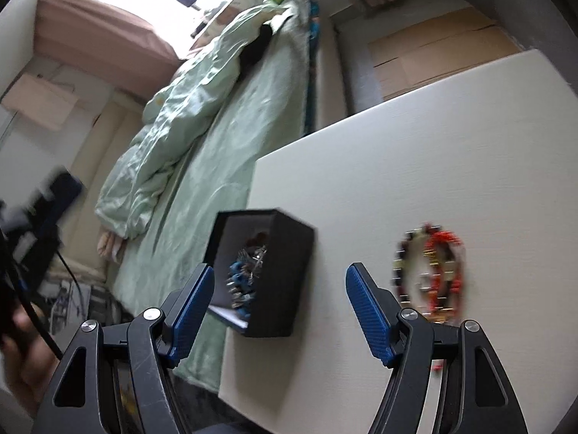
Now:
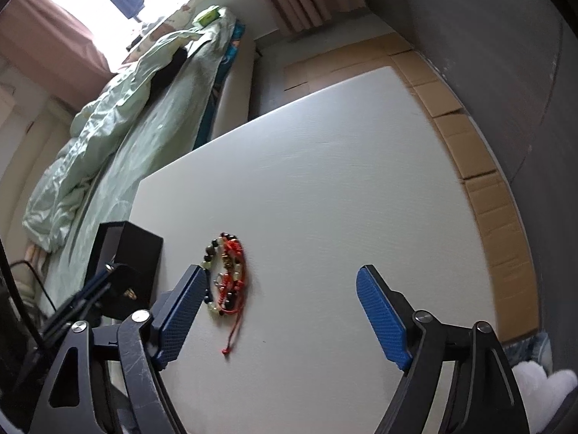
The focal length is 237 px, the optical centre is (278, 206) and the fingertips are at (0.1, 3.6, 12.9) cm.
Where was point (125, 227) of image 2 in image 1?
[276, 217]
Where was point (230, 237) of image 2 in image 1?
[435, 228]
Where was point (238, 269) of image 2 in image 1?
[452, 267]
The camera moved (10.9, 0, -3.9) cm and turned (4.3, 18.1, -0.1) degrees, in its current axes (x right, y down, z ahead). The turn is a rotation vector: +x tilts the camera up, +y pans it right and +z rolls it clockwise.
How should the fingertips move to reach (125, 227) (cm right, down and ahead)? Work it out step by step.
In image 1: (276, 217)
Lens distortion: too large to triangulate
Depth by eye ≈ 22.4 cm
Right of the camera ≈ -17.2 cm
Down from the camera ≈ 2.4 cm
From the fingertips = (right, down, depth) - fingertips = (-17.2, 2.4, 22.4) - (0.1, 3.6, 12.9) = (-17.3, -1.2, 9.5) cm
Between the fingers? no
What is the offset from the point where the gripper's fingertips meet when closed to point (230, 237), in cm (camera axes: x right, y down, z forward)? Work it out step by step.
In image 1: (435, 228)
Lens distortion: too large to triangulate
Depth by eye ≈ 21.0 cm
Right of the camera = (x - centre x) × depth / focal length = (230 - 278) × 21.0 / 237 = -4.3 cm
Down from the camera = (y - centre y) × depth / focal length = (237 - 206) × 21.0 / 237 = 2.7 cm
From the fingertips = (right, down, depth) - fingertips = (-4.3, 2.7, 21.0) - (0.1, 3.6, 12.9) = (-4.4, -0.9, 8.1) cm
Between the fingers? no
